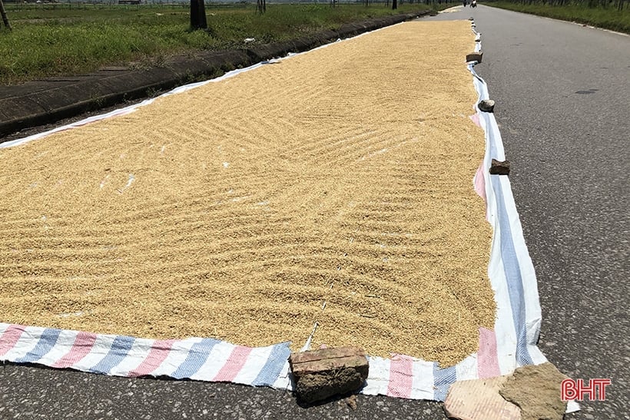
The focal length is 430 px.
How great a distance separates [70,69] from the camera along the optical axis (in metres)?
6.41

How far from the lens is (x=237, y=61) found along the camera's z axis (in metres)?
8.41

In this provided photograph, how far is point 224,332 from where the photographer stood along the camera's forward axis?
1.83 metres

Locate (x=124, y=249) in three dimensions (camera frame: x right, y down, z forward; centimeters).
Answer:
(-107, 23, 242)

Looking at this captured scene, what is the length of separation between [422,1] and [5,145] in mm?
66452

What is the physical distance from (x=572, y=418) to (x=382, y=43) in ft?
40.3

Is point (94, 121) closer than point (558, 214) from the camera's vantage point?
No

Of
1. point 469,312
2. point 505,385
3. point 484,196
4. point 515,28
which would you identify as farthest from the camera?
point 515,28

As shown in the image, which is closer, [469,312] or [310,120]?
[469,312]

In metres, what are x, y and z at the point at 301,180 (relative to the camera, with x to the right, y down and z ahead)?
(-0.10, -0.22, 3.19)

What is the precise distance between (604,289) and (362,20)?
2053 cm

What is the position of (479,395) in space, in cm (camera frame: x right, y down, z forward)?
(58, 66, 152)

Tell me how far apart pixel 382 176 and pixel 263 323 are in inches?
68.3

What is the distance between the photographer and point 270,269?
2201 mm

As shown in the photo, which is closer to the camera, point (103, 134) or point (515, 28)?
point (103, 134)

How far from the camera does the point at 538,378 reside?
1.55 meters

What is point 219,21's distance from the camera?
13.2 m

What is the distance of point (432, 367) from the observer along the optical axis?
164 cm

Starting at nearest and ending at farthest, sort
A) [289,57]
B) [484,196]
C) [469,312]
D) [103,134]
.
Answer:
[469,312] < [484,196] < [103,134] < [289,57]

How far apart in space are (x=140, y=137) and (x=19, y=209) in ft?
5.06

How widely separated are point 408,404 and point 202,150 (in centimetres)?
296

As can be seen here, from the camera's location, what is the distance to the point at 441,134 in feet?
13.5

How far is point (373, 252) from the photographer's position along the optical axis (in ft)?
7.62
